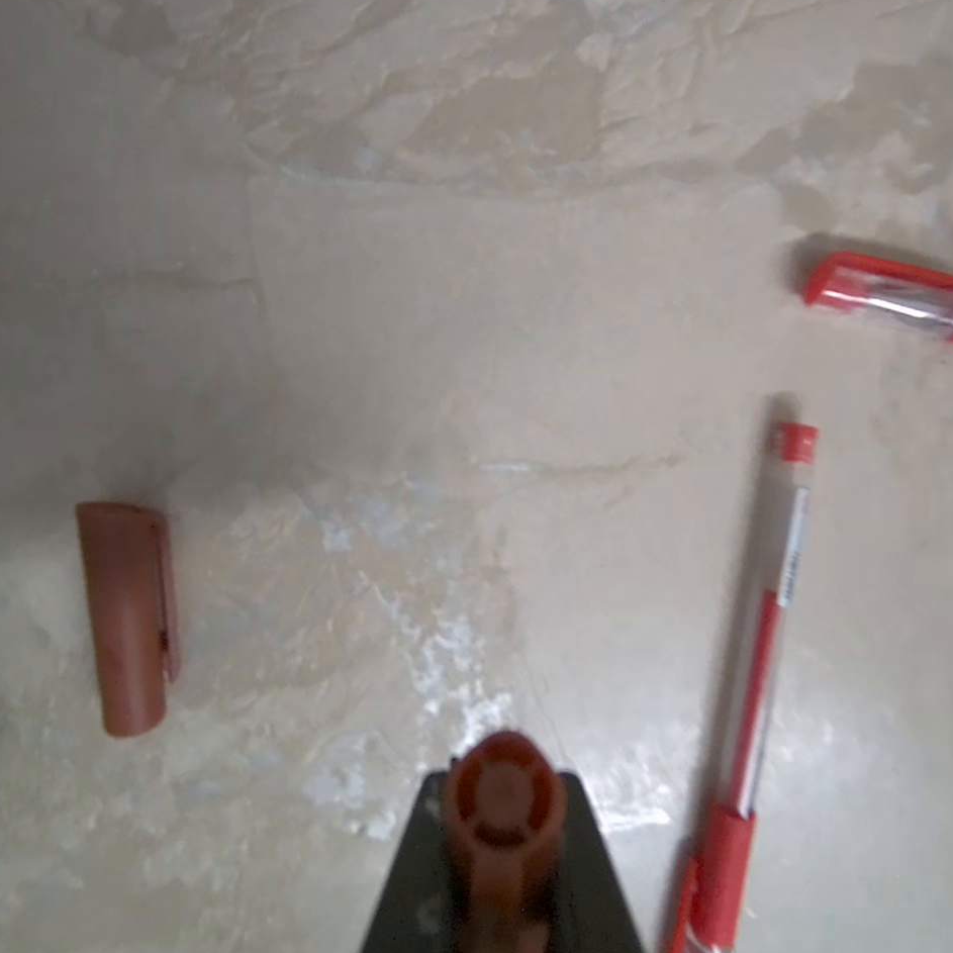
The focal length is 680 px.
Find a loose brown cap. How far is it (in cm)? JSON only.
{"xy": [125, 618], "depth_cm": 12.9}
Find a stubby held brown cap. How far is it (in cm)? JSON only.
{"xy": [502, 890], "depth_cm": 7.0}
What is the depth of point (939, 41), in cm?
15.7
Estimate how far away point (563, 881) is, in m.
0.07
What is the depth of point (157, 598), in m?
0.13
